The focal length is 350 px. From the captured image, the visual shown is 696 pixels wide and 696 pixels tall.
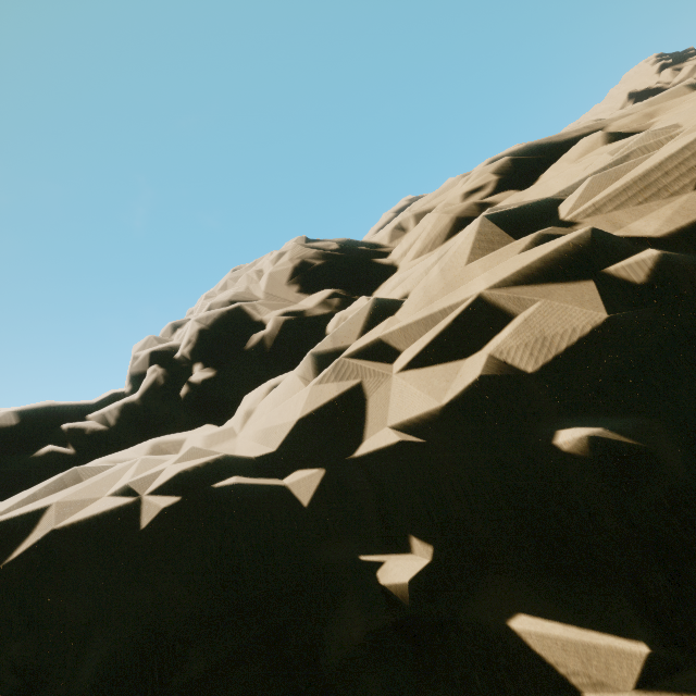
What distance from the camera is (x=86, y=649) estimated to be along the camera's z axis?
3041 mm

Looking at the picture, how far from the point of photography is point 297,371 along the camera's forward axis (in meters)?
5.45

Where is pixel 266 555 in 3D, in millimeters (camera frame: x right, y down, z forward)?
(-836, 2137, 3590)

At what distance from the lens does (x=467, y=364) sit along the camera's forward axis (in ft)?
10.7

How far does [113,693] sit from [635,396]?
476 centimetres

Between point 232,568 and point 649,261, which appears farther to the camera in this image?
point 232,568

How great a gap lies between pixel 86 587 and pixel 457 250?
5162 mm

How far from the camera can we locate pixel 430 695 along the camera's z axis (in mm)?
2832

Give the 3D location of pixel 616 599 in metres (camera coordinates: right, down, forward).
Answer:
(1.92, 1.80, 2.49)

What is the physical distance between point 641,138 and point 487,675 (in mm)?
6140

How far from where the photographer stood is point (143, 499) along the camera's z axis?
11.8ft

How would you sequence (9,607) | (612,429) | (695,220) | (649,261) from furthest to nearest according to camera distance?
(9,607)
(695,220)
(649,261)
(612,429)

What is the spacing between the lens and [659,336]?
8.61ft

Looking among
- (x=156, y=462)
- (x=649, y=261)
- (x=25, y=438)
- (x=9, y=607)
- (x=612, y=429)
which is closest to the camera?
(x=612, y=429)

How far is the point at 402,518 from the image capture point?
350cm

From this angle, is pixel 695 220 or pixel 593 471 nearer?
pixel 593 471

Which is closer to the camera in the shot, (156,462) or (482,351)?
(482,351)

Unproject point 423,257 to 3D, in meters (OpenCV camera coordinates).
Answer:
(2.18, -2.62, 10.03)

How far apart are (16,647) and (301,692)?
8.28 ft

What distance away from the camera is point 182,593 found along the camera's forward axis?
3250 mm

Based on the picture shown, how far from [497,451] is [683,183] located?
9.81ft

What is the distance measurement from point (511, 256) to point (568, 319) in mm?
1205

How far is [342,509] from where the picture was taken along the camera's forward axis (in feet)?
13.0
